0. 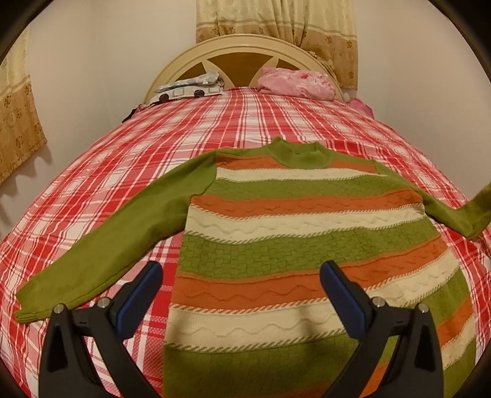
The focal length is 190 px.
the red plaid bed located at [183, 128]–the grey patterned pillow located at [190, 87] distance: 89.2 centimeters
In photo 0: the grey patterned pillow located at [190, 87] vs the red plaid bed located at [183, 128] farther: the grey patterned pillow
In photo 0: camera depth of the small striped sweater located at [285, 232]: 22.0 centimeters
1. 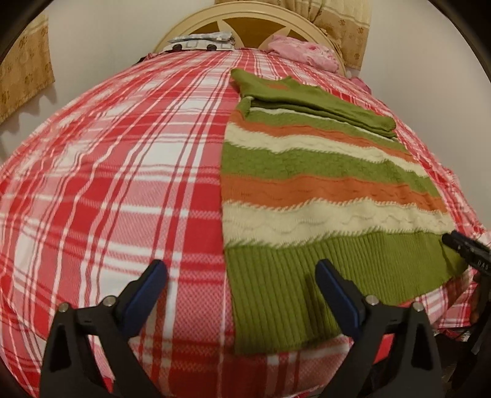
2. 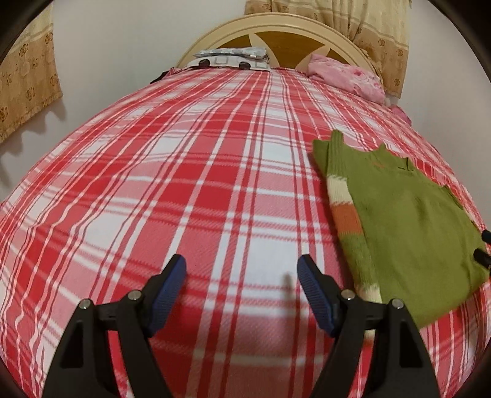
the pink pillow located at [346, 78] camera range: 83.4 centimeters
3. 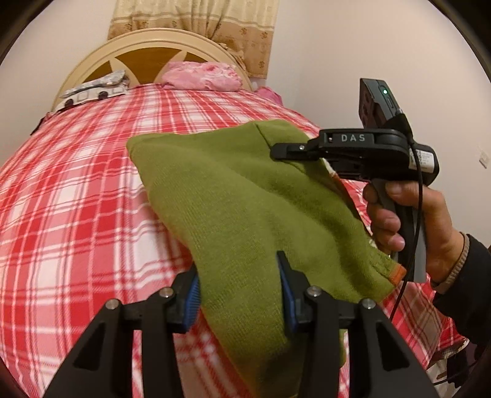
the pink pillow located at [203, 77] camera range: 100.9 centimeters
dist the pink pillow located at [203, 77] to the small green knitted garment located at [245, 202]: 127.5 centimeters
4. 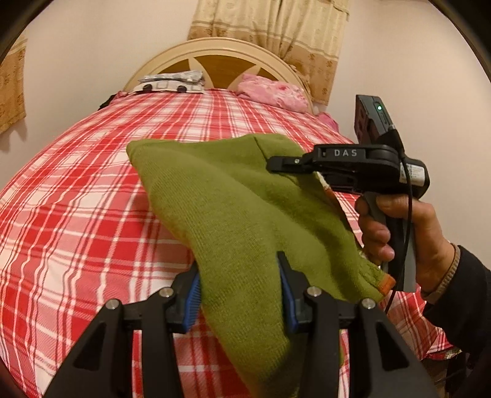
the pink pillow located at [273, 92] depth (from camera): 120.7 centimeters
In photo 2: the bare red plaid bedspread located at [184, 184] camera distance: 20.1 centimeters
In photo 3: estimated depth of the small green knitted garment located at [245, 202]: 12.5 centimeters
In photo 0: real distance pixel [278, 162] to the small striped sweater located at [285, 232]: 18.2 centimeters
